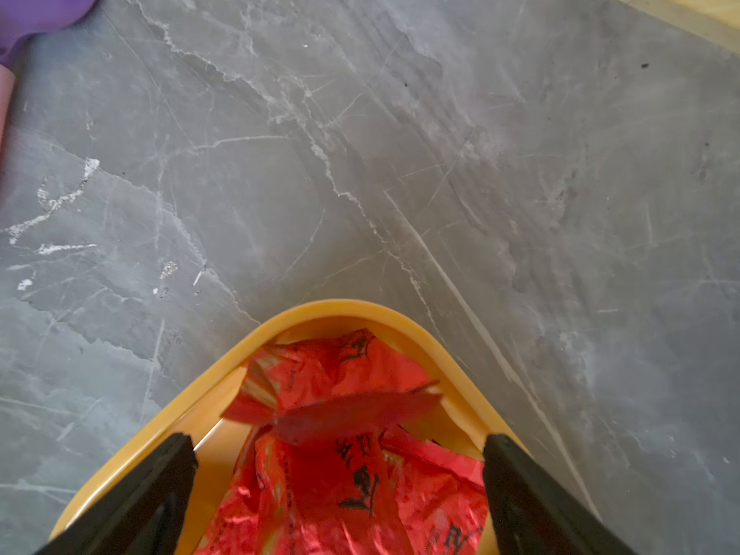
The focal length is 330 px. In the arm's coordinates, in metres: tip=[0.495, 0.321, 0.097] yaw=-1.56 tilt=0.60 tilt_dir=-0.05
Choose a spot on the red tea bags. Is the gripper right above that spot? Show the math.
Red tea bags: at (341, 476)
Spot straight below the gripper: (328, 385)
Offset right in the picture ≈ 0.004 m
Offset up in the picture ≈ -0.018 m
Picture right, in the arm's axes = (cos(yaw), sin(yaw)) = (cos(-1.56), sin(-1.56)) = (0.011, -1.000)
Picture up, in the arm's axes = (-sin(yaw), cos(yaw)) = (1.000, 0.011)
Move = offset right × picture right + offset up × picture up = 0.004 × (0.011, -1.000) + (-0.018) × (1.000, 0.011) = (-0.018, -0.004) m
Goal = tip + move = (0.495, 0.321) + (-0.018, -0.004) = (0.477, 0.317) m
Distance to move = √((-0.018)² + (-0.004)²) = 0.018 m
Lined up (within 0.02 m)? 0.018 < 0.02, so yes
